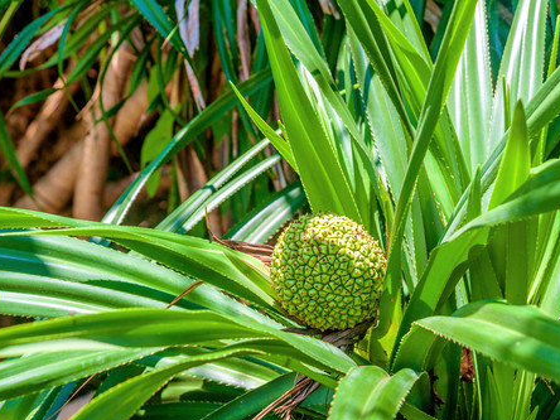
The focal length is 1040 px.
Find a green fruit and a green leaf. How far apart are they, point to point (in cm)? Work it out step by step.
Green fruit: at (328, 271), depth ~ 153.1 cm
Green leaf: at (512, 160), depth ~ 136.3 cm
Difference across the image ~ 27.6 cm
Depth difference = 153.1 - 136.3 = 16.8 cm
Total distance = sqrt(difference across the image**2 + depth difference**2) = sqrt(27.6**2 + 16.8**2) = 32.3 cm
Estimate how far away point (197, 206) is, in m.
2.166
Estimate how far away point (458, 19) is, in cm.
143.0
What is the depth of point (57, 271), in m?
1.682
